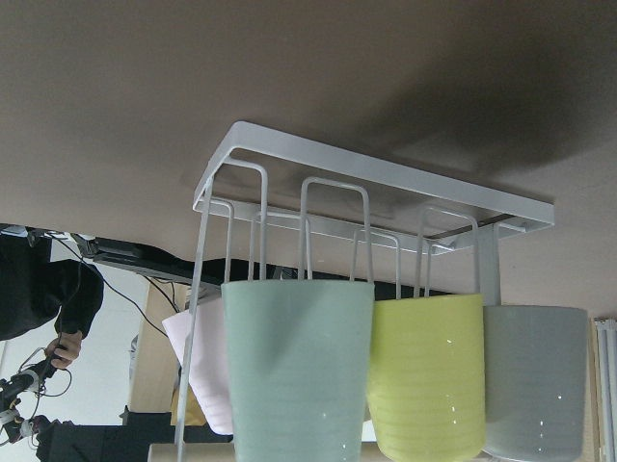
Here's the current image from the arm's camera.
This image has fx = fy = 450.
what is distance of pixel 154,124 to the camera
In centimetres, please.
It's 25 cm away.

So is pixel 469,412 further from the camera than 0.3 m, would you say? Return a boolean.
False

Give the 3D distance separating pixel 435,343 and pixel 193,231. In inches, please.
About 13 in apart.

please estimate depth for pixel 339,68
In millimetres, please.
Somewhere near 190 mm.

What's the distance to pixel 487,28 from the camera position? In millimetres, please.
I'd say 160 mm.

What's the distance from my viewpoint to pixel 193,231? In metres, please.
It's about 0.48 m away.

